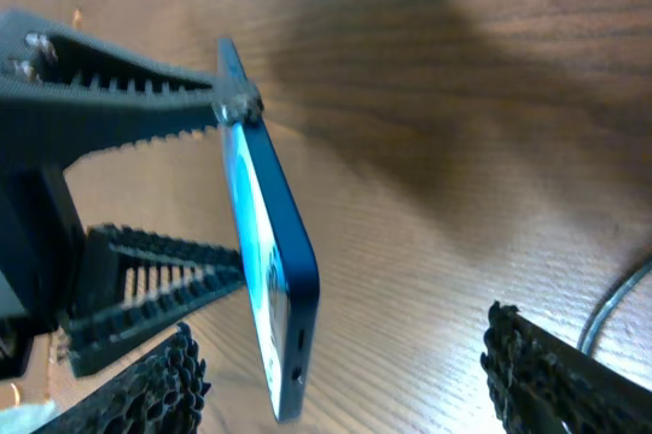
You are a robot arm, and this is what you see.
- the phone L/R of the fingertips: left
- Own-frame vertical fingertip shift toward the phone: up
